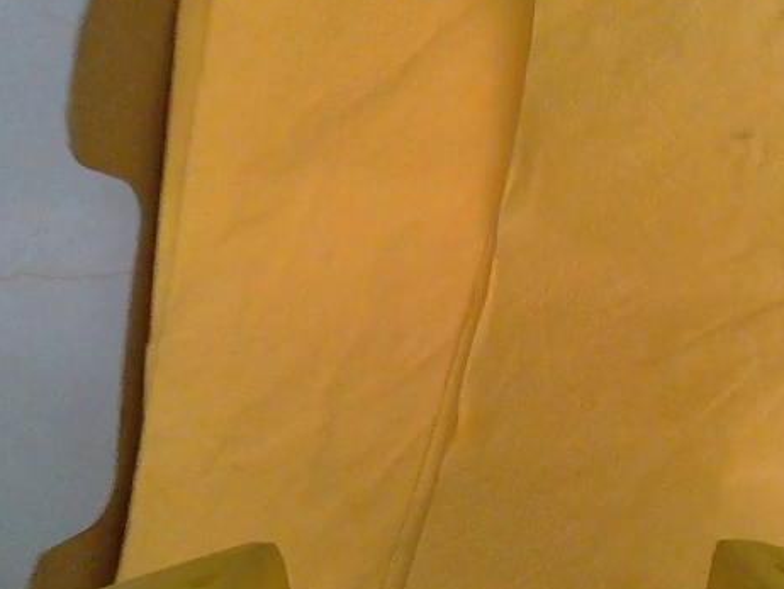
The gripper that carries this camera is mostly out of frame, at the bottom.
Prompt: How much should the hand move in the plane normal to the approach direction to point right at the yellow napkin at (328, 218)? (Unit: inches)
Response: left: 1.5, up: 1.1

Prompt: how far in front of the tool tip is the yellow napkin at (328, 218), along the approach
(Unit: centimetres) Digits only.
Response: 8.2

